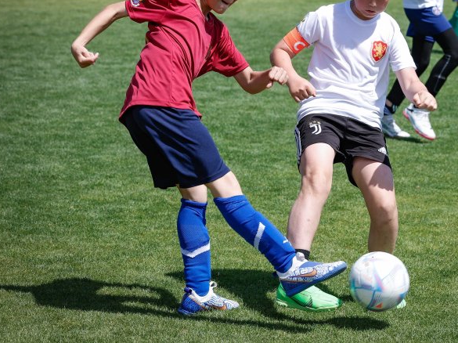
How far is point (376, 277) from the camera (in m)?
3.920
